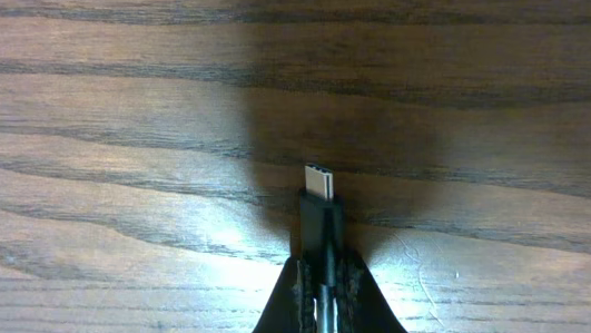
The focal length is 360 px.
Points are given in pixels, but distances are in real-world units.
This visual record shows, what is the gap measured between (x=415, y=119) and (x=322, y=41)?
2.7 centimetres

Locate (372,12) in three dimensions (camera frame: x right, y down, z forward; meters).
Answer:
(0.016, -0.031, 0.071)

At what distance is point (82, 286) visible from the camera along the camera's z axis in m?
0.112

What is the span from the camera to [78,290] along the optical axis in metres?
0.113

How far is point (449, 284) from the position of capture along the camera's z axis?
9.4cm

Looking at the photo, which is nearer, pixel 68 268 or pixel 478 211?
pixel 478 211

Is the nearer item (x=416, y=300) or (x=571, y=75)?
(x=571, y=75)

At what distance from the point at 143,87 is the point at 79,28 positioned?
1.8 cm

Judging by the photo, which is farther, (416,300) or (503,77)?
(416,300)

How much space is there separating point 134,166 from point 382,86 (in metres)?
0.064

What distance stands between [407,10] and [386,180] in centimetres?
3.8

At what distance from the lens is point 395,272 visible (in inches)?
3.73

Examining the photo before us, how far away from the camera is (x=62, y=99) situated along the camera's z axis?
8.8cm

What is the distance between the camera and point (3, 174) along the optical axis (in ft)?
0.327

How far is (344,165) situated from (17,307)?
115 millimetres

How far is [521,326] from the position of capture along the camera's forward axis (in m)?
0.096

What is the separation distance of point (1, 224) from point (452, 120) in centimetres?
12.4

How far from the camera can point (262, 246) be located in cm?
9.7

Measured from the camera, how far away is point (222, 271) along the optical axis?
0.103m

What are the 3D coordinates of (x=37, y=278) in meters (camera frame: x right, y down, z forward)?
(-0.078, 0.034, 0.114)

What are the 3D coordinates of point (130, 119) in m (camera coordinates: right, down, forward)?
(-0.039, -0.011, 0.088)
